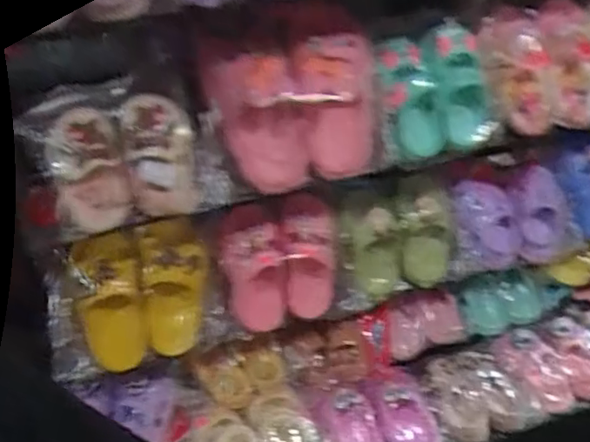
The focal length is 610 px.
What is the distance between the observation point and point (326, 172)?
0.807 meters

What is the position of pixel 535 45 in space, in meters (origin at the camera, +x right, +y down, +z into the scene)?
(0.328, -0.239, 0.828)

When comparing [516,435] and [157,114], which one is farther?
[516,435]

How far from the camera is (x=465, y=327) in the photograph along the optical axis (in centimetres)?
104.9

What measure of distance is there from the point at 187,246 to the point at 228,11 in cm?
32.4

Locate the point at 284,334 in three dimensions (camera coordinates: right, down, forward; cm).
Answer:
(-1.6, 18.4, 99.3)

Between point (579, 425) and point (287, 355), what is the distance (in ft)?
1.518

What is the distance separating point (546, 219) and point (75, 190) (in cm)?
71.7

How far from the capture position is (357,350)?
38.89 inches

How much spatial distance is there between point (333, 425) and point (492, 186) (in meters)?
0.455

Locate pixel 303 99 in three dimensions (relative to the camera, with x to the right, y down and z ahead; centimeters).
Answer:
(0.9, -13.8, 69.3)

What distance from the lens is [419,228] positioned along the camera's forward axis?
93.5 centimetres

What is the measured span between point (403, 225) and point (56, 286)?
508 mm

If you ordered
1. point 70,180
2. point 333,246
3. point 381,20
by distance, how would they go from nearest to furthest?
point 70,180 → point 381,20 → point 333,246

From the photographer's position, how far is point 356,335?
101.0cm

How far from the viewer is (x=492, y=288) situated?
110.8cm

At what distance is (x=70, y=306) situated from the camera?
86.5 centimetres

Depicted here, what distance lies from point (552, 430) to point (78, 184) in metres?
0.768

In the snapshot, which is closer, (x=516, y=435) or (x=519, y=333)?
(x=516, y=435)

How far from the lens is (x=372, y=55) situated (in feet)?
2.526

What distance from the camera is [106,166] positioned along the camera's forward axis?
0.706 meters

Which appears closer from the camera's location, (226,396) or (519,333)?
(226,396)

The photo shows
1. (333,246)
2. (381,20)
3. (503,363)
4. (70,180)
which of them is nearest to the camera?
(70,180)
